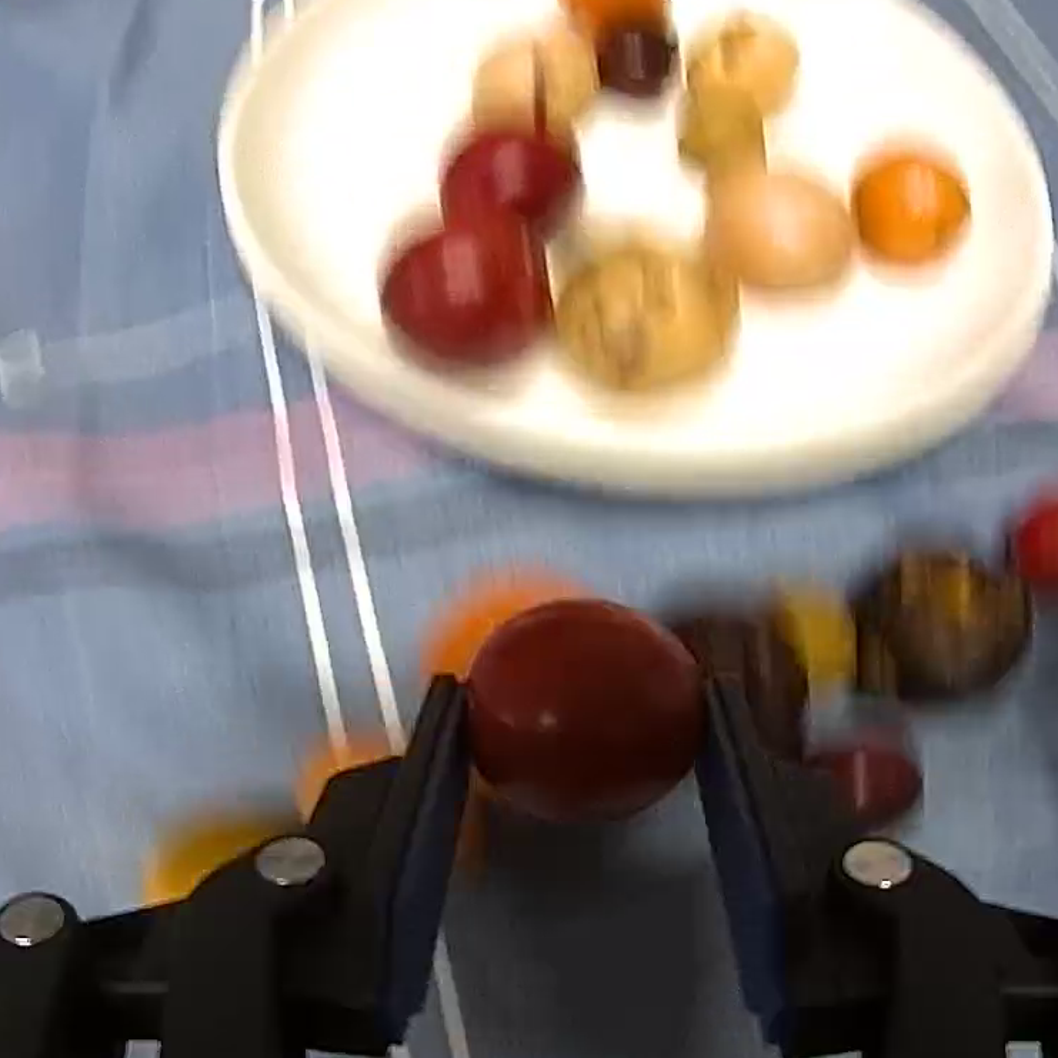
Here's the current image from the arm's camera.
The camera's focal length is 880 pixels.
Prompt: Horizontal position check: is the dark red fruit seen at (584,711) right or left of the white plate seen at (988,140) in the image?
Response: Left.

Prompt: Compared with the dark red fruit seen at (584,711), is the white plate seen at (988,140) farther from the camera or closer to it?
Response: Farther.

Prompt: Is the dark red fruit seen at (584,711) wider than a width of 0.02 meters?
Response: Yes.

